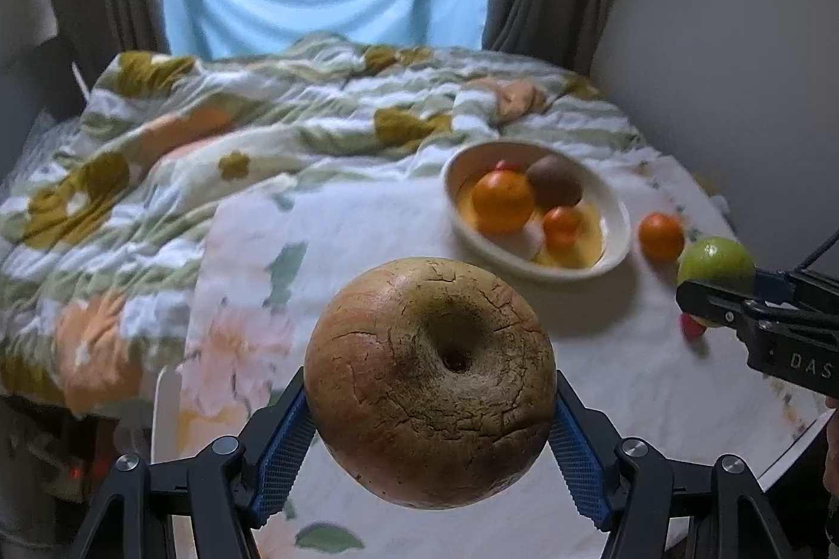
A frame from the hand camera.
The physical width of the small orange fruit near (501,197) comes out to 55 mm.
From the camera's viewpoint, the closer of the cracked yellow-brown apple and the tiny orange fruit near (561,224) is the cracked yellow-brown apple.
